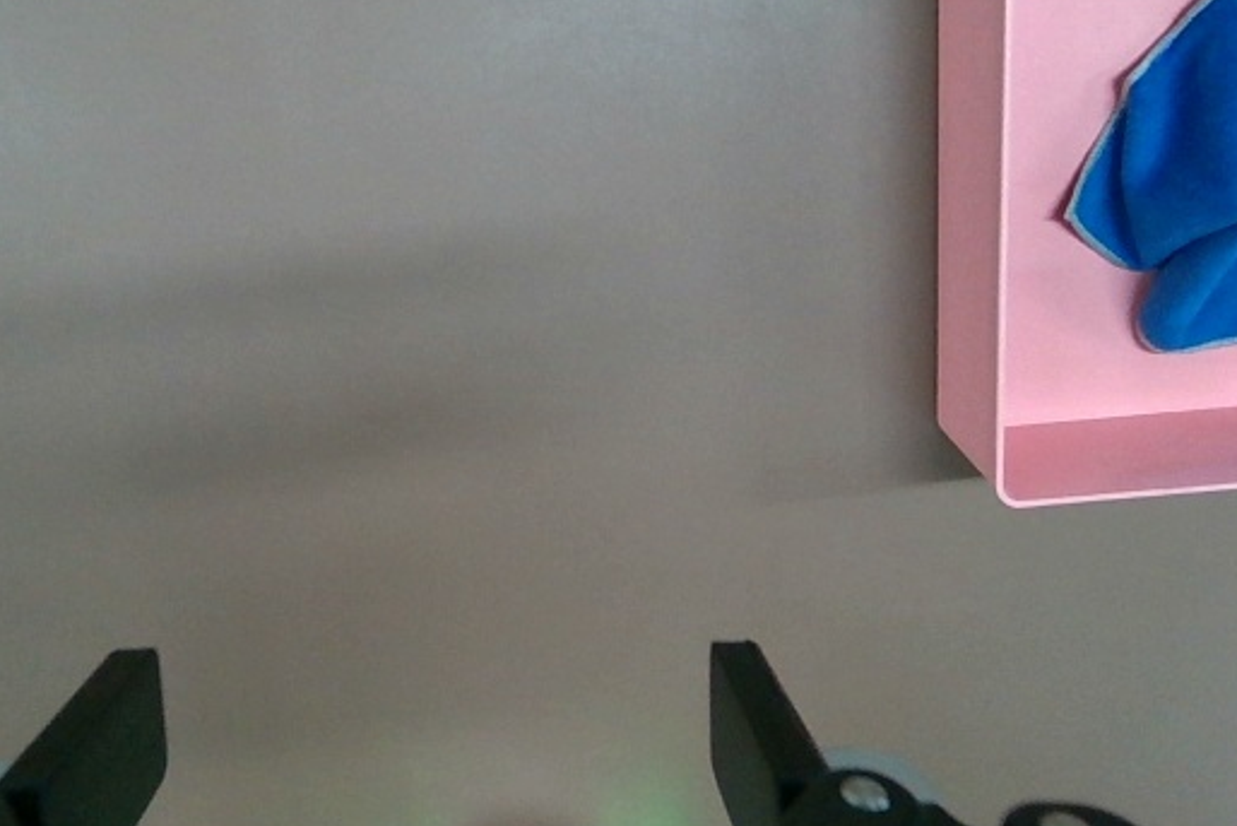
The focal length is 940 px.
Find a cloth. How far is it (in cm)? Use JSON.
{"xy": [1166, 201], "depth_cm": 55.8}
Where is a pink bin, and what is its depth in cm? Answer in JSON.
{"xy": [1060, 405], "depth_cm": 62.6}
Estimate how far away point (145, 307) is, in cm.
62.7
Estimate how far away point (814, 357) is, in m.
0.624
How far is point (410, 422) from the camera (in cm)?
64.1
